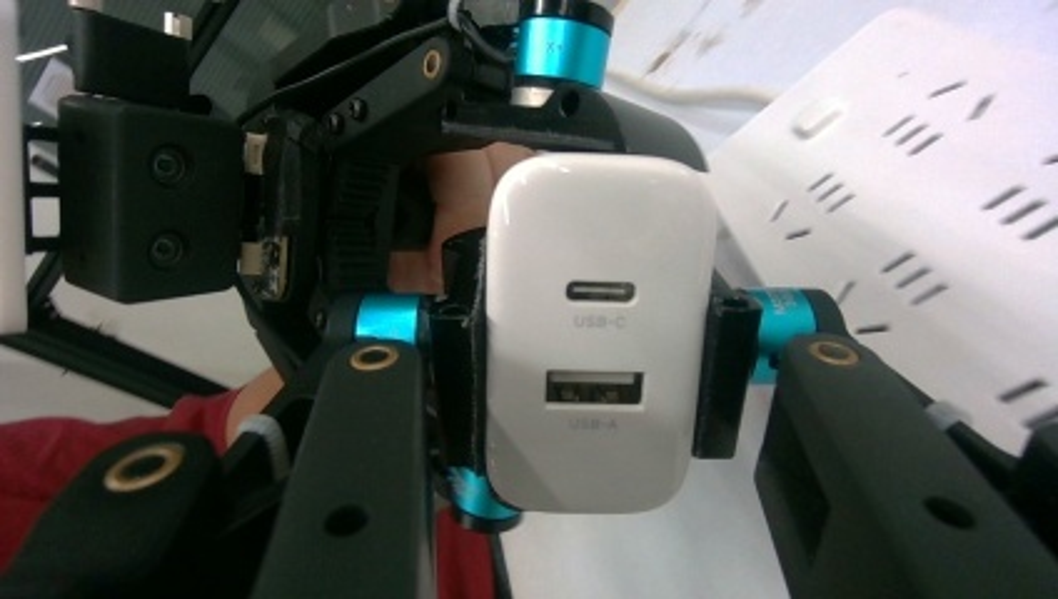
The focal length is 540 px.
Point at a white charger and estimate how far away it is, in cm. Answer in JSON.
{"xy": [605, 218], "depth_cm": 8.1}
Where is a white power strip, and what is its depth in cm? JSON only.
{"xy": [884, 180], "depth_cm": 15.2}
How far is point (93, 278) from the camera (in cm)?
12.6
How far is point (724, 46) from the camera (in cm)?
31.4
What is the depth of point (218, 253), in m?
0.142
